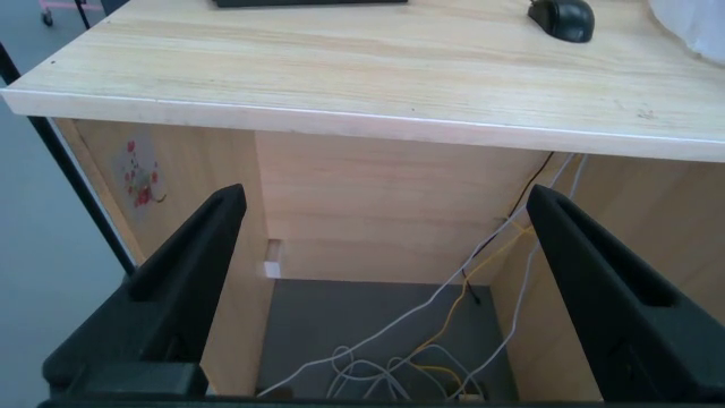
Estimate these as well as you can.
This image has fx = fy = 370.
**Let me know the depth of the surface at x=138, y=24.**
34.2 cm.

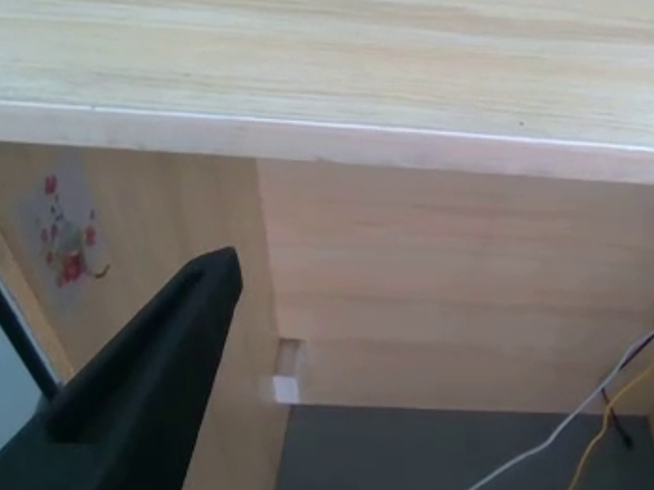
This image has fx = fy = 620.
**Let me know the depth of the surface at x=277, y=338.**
106.0 cm.

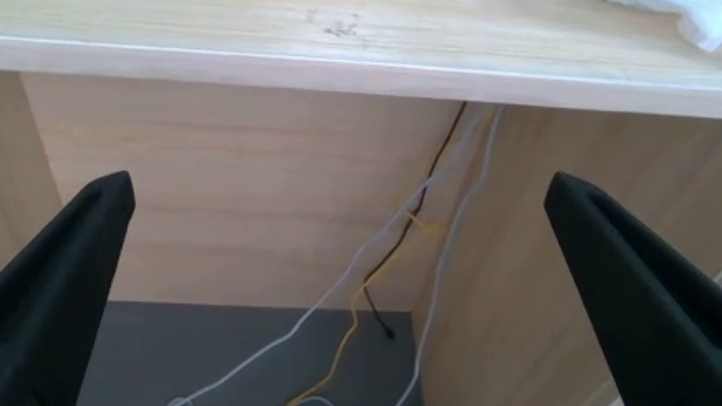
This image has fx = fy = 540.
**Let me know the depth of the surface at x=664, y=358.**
9.5 cm.

